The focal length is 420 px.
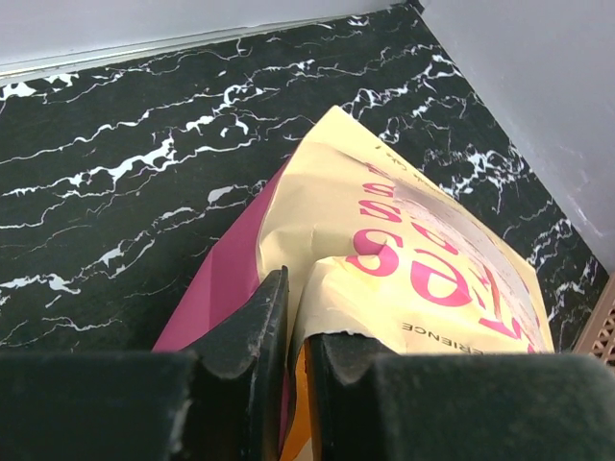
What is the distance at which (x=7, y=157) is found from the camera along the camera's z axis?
0.294m

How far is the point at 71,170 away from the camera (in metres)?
0.310

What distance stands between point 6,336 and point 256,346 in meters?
0.249

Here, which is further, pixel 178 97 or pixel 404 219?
pixel 178 97

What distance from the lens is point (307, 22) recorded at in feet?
1.613

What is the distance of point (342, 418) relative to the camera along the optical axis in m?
0.050

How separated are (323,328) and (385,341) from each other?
2.3cm

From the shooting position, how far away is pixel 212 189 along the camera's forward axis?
353 mm

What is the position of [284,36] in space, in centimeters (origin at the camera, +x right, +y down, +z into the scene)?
(-2.5, -21.8, 46.5)

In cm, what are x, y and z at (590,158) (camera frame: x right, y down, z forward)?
(36.7, -9.3, 54.1)

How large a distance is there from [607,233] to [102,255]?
2.012ft

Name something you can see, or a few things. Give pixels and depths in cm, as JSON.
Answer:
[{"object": "cream paper", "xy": [408, 240], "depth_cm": 14.6}]

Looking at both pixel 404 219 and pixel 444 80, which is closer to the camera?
pixel 404 219

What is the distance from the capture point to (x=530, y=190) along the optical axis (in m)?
0.550

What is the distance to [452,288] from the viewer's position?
13.5 cm

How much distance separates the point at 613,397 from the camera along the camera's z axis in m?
0.032

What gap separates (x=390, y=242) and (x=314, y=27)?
428 mm

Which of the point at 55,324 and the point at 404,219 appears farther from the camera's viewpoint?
the point at 55,324
